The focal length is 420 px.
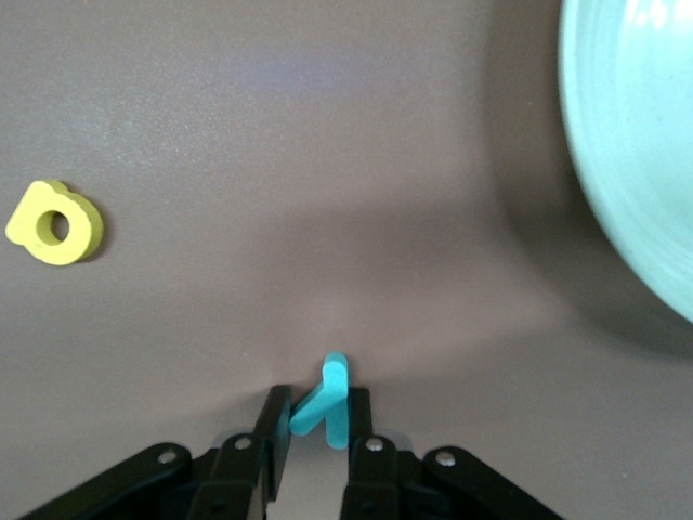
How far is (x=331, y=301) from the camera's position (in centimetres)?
15.0

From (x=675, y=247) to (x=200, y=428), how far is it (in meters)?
0.180

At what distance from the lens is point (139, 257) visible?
147mm

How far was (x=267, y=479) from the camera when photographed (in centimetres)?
12.5

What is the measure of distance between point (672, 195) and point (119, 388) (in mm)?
206

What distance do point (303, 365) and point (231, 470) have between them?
0.053 meters

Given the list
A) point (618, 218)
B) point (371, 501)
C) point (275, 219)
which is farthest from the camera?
point (275, 219)

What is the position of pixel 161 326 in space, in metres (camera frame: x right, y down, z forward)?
(-0.068, 0.024, 0.152)

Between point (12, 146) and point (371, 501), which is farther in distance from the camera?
point (12, 146)

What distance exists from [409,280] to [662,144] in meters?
0.092

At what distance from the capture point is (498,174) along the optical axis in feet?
0.463

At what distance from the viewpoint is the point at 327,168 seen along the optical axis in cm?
14.1

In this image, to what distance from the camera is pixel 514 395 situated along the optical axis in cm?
15.8

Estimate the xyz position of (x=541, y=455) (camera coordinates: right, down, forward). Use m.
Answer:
(0.075, 0.076, 0.163)

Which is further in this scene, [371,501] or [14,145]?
[14,145]

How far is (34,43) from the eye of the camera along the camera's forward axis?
0.133 m

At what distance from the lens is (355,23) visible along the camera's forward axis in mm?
132
